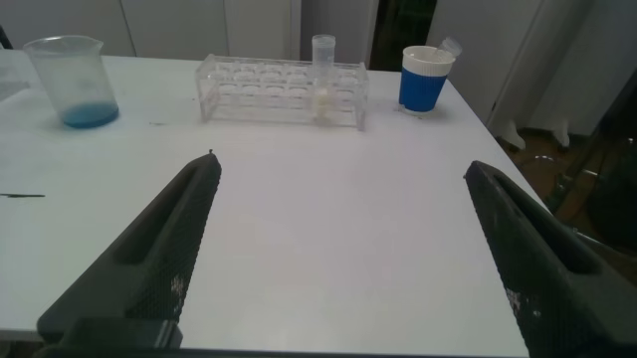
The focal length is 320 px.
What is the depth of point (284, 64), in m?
0.488
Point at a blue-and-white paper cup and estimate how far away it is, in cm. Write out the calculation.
Location: (428, 64)
Opposite edges: (423, 112), (429, 47)
Size in the image = sqrt((429 - 423)^2 + (112 - 47)^2) = 65 px
Real size: about 10.2 cm
Depth = focal length * real size / size in the image = 320 * 10.2 / 65 = 50.2 cm
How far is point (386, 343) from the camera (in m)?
0.247
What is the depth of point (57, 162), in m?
0.388
